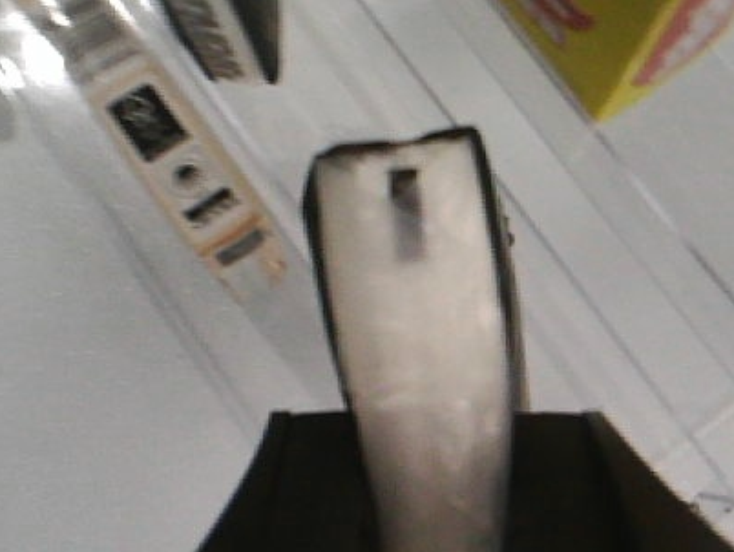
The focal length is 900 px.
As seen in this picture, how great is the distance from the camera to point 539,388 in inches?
13.61

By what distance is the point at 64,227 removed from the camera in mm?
354

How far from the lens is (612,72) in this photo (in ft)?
0.611

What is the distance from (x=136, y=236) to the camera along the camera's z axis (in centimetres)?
35.3

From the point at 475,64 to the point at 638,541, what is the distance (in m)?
0.308

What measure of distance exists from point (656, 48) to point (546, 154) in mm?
189

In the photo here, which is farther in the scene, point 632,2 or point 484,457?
point 632,2

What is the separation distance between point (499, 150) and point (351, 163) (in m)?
0.273

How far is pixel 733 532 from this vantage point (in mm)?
337

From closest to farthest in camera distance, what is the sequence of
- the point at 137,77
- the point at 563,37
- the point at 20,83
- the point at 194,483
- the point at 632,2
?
the point at 632,2 → the point at 563,37 → the point at 137,77 → the point at 194,483 → the point at 20,83

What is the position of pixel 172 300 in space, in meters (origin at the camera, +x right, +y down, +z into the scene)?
(-0.074, 0.009, 0.349)

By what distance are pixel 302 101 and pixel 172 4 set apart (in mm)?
130

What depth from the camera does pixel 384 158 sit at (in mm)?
99

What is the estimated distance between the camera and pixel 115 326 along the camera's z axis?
347 mm

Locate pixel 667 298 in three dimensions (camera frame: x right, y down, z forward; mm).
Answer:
(120, 9, 354)

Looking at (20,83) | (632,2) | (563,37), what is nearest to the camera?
(632,2)

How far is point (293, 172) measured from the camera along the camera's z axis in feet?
1.178

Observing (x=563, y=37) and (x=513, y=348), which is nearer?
(x=513, y=348)

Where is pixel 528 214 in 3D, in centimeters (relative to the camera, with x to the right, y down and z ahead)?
(6.5, -2.5, 35.9)

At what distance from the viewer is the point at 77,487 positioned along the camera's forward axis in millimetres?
337

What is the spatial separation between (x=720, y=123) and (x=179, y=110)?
226 mm

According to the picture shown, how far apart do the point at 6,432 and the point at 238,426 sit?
8.3cm

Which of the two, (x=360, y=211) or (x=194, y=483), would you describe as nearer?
(x=360, y=211)
